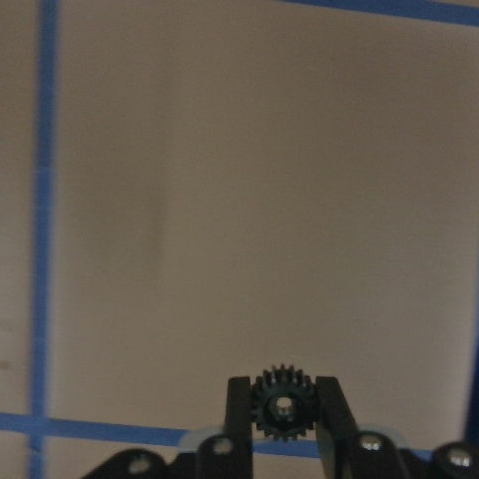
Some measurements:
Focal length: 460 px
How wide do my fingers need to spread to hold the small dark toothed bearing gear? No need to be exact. About 2 cm
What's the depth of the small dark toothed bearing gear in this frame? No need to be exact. About 14 cm
